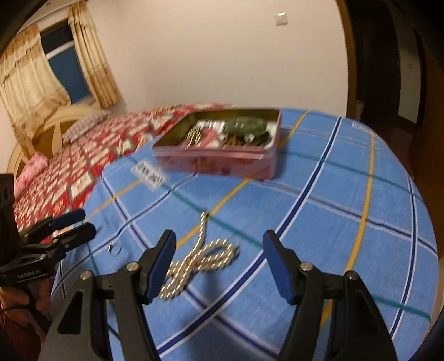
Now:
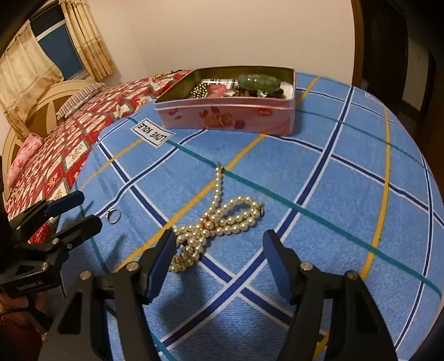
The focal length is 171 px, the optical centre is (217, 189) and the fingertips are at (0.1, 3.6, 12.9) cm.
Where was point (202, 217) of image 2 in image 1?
[187, 255]
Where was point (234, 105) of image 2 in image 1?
[219, 155]
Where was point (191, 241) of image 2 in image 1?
[176, 275]
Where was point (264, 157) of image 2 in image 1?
[244, 203]
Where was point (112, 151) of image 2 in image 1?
[114, 189]
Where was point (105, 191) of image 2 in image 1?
[108, 226]
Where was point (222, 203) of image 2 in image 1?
[205, 244]
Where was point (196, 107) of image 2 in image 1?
[187, 156]
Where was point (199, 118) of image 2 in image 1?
[190, 164]
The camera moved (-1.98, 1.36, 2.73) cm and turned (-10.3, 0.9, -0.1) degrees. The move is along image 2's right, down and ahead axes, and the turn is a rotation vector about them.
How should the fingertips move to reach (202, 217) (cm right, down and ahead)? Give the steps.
Same point in image 1: (187, 255)
Lens distortion: too large to triangulate
Estimated depth ≈ 13.3 cm
Right of the camera = (x − centre x) × depth / focal length = (202 − 217) × 13.3 / 171 = -1.2 cm
Down from the camera = (y − centre y) × depth / focal length = (217 − 189) × 13.3 / 171 = 2.2 cm
From the fingertips = (right, down, depth) − fingertips = (-1.2, 2.2, 13.3) − (0.1, 3.6, 12.9) = (-1.3, -1.4, 0.4) cm
Would closing now pinch that exact spot? maybe
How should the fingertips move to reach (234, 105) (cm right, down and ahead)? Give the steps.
Same point in image 1: (219, 155)
Lens distortion: small
Corrected for the turn = (219, 155) rotated by (10.3, -0.9, 0.1) degrees = (216, 121)
Parallax in x = 216 − 234 = -18 px
Pixels from centre = 216 − 217 = -1 px
Depth = (focal length × move right − pixels from centre × move ahead) / parallax = (171 × (-1.98) − (-1) × 2.73) / (-18) = (-338.58 − (-2.73)) / (-18) = -335.85 / (-18) = 18.7 cm
Right of the camera ≈ 2.0 cm
Down from the camera ≈ -10.1 cm
From the fingertips = (right, down, depth) − fingertips = (2.0, -10.1, 18.7) − (0.1, 3.6, 12.9) = (1.9, -13.7, 5.8) cm
Would closing now pinch that exact spot? no
